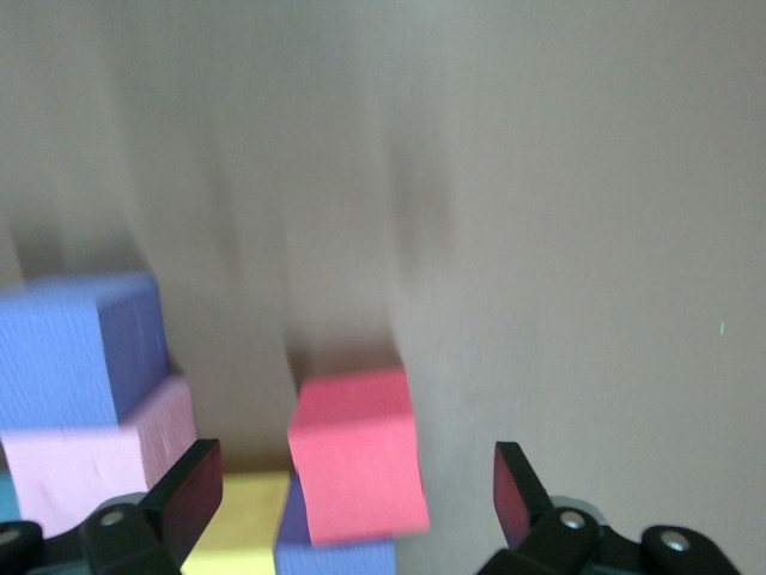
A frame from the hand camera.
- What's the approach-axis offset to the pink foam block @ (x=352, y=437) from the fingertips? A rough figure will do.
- 43 millimetres.
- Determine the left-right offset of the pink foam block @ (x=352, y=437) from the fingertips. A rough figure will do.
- Left by 5 millimetres.
